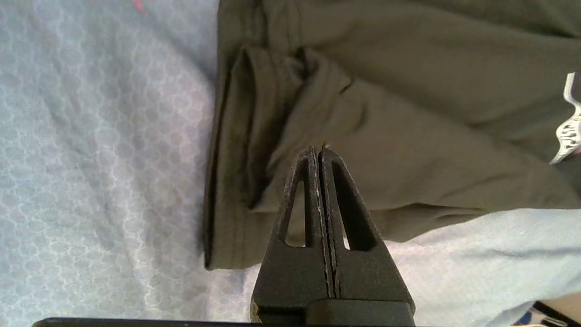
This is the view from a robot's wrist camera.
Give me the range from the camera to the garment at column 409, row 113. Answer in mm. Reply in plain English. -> Measured from the camera, the garment at column 409, row 113 is 181 mm away.
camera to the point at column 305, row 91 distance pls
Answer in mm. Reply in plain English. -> The distance from the camera to the point at column 305, row 91 is 141 mm.
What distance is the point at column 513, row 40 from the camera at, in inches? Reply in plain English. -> From the lens, the point at column 513, row 40 is about 8.7 in away.
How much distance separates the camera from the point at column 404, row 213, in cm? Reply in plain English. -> Relative to the camera, the point at column 404, row 213 sits at a depth of 20.3 cm.
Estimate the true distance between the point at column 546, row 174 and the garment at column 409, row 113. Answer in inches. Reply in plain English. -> The straight-line distance between the point at column 546, row 174 and the garment at column 409, row 113 is 6.5 in.
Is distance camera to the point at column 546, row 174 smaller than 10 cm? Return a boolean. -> False
